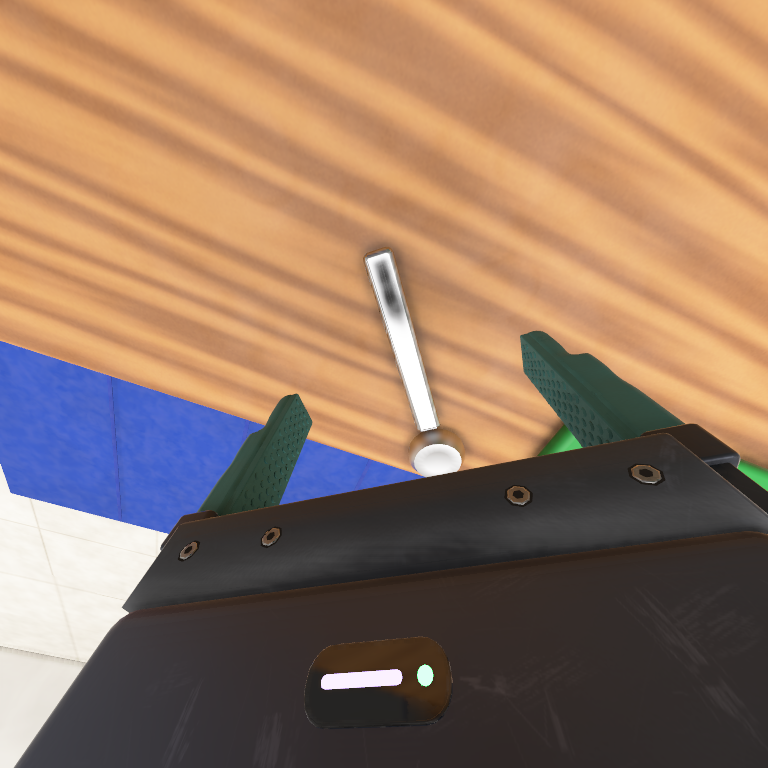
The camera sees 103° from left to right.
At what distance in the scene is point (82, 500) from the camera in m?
1.436

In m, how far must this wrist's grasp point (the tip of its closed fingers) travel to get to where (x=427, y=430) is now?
0.086

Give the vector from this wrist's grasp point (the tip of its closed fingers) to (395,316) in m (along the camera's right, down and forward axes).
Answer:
(-0.004, -0.040, 0.032)

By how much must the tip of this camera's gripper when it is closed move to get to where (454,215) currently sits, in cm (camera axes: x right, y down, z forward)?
(2.7, -9.0, 1.2)

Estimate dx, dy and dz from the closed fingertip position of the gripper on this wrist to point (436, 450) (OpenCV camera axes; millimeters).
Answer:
(28, 50, 74)

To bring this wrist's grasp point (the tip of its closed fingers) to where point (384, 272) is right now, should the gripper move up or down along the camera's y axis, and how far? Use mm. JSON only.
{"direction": "up", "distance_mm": 63}

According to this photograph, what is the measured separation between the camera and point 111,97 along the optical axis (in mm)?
147

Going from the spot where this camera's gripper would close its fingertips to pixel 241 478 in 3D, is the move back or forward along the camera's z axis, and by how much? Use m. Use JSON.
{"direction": "back", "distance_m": 0.045}

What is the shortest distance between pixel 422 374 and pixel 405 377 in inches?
0.45

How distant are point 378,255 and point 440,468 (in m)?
0.159

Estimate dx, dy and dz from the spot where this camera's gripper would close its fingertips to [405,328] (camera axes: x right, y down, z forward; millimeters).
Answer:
(2, -34, 35)

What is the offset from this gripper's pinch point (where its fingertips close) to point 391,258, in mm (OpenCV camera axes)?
(-7, -69, 17)

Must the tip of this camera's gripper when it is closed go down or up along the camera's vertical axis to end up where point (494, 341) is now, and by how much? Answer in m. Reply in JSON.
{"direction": "up", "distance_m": 0.027}

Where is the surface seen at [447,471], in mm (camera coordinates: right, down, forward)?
(49, 68, 236)

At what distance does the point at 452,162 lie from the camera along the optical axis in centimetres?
15.3

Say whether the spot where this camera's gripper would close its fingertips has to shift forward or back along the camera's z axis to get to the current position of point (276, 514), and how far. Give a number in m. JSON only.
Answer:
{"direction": "back", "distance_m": 0.083}

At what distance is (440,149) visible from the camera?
0.494ft

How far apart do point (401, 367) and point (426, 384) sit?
22mm

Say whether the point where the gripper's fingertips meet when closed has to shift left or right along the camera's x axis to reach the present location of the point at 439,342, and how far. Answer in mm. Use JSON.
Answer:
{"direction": "right", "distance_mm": 25}

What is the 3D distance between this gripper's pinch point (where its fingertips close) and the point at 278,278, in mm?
104
